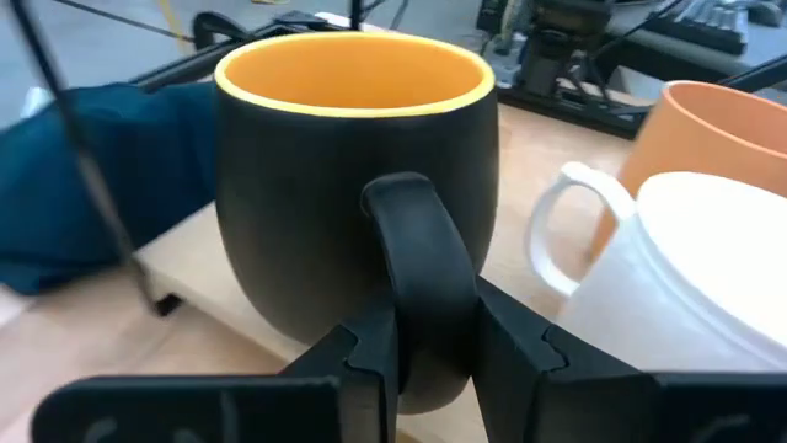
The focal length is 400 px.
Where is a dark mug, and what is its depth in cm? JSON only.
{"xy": [406, 86], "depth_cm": 15.6}
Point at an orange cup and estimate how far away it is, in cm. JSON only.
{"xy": [715, 131], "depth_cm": 16.1}
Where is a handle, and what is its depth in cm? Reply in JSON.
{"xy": [578, 176], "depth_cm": 17.2}
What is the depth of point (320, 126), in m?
0.096
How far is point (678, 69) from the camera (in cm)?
65.7
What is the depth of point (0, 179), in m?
0.203
